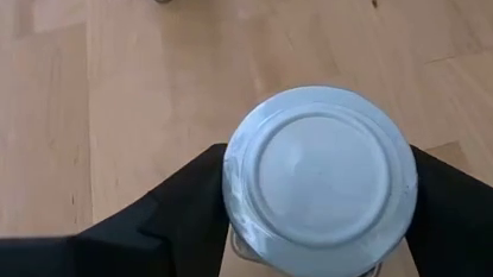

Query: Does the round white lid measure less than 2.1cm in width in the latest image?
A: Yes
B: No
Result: B
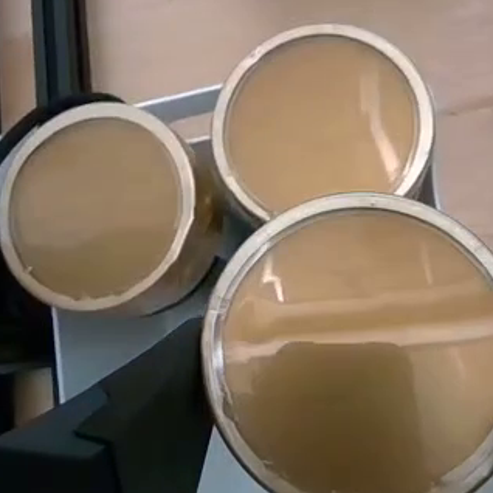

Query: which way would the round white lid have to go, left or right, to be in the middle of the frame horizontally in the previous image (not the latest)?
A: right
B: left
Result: B
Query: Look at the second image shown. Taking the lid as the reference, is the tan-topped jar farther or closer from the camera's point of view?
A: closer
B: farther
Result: B
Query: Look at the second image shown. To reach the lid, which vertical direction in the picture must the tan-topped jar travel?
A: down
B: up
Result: A
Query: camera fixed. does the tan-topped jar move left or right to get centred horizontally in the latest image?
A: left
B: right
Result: B
